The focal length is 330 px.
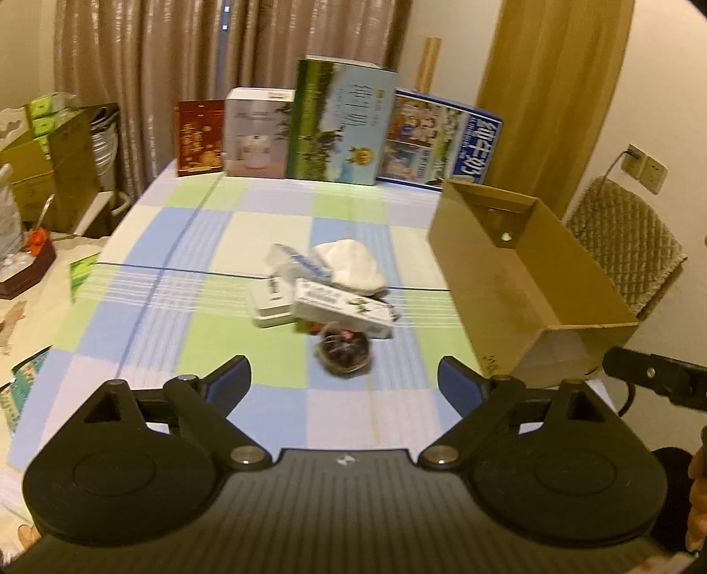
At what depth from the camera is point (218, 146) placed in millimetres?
640

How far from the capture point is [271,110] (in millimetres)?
591

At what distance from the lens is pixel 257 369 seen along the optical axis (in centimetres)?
35.4

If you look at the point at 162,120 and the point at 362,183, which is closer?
the point at 362,183

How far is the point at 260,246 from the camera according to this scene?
20.38 inches

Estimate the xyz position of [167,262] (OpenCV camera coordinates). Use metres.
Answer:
(-0.273, -0.028, 0.454)

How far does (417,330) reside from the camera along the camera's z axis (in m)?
0.440

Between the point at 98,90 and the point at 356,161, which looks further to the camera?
the point at 98,90

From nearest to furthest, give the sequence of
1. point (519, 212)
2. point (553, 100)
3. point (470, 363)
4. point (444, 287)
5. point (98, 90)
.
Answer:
point (470, 363) → point (444, 287) → point (519, 212) → point (553, 100) → point (98, 90)

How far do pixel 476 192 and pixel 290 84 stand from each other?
1.211 metres

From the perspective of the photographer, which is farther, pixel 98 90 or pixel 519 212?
pixel 98 90

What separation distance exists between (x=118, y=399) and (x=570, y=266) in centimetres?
60.7

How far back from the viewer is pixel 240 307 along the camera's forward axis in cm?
41.8

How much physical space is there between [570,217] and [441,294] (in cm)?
80.8

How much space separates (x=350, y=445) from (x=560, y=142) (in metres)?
1.035

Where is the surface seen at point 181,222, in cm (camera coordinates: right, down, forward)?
(-29.0, -10.3, 53.0)

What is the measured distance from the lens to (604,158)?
78.8 cm

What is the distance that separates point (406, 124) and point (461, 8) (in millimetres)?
547

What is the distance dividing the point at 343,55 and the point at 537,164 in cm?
102.2

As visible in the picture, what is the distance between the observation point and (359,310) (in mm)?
400

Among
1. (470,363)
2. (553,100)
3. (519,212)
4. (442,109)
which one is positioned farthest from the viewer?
(553,100)

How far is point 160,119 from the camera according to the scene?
131.2 cm

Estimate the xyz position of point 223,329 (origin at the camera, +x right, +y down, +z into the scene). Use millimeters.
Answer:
(-150, 61, 385)
